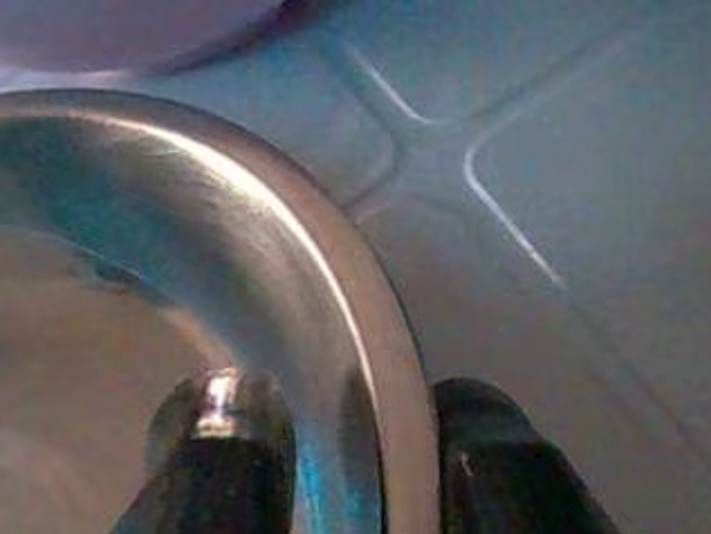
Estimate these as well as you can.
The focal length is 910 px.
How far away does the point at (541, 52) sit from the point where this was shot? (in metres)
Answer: 0.161 metres.
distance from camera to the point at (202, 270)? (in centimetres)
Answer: 13.5 centimetres.
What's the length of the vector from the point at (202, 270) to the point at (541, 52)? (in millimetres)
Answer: 70 millimetres.
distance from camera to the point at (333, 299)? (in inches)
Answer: 4.1 inches.
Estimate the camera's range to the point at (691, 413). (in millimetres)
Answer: 108 millimetres.
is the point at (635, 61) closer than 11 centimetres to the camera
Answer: No.
